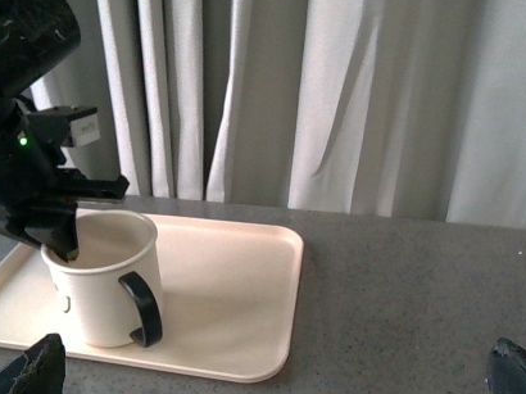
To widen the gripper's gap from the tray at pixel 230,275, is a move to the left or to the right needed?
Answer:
right
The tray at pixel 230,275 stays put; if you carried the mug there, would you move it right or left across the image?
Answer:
right
